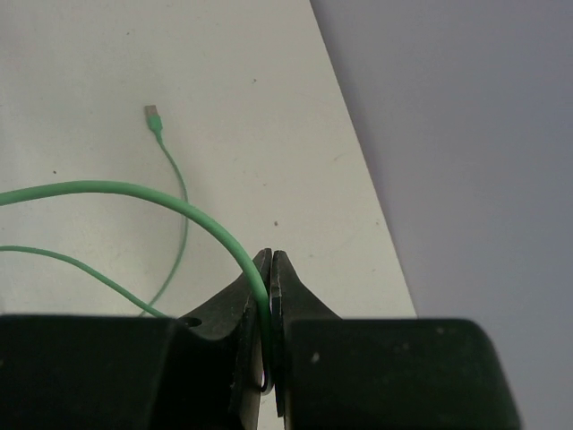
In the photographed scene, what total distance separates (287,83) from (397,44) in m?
0.17

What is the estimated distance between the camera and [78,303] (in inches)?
13.43

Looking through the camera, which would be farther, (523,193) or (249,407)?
(523,193)

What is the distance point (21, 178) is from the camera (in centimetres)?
33.0

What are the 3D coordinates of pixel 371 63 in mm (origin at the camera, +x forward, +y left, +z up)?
(544, -131, 245)

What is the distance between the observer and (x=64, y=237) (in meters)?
0.34

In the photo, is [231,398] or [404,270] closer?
[231,398]

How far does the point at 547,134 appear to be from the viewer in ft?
1.32

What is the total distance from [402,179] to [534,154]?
0.616 ft

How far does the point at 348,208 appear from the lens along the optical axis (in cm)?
56.6

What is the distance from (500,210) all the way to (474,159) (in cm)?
7.8

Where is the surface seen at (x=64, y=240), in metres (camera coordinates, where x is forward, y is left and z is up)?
(0.343, 0.219, -0.020)

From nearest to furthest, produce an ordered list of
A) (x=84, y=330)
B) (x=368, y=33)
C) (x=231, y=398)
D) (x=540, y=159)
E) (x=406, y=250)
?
(x=84, y=330)
(x=231, y=398)
(x=540, y=159)
(x=368, y=33)
(x=406, y=250)

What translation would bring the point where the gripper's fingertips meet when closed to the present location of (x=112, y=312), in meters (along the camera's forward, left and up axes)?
(0.207, 0.173, -0.078)

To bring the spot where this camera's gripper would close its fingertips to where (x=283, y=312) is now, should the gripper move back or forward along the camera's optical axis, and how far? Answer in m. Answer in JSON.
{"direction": "back", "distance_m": 0.066}

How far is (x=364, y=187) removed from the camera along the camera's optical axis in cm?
59.4

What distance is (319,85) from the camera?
0.57 meters

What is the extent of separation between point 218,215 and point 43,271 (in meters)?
0.19

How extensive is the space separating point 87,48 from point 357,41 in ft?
1.26

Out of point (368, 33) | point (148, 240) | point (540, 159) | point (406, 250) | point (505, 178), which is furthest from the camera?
point (406, 250)

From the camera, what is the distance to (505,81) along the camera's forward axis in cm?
41.6

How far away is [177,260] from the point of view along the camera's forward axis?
15.76 inches

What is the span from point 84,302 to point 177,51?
1.036ft

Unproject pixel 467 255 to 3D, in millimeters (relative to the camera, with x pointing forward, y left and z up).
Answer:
(523, -272, -53)

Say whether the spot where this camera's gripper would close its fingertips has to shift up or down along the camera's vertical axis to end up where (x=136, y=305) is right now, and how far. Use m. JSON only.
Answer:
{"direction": "down", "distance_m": 0.073}

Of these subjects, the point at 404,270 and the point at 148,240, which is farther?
the point at 404,270

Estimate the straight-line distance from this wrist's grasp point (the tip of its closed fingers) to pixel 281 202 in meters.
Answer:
0.35
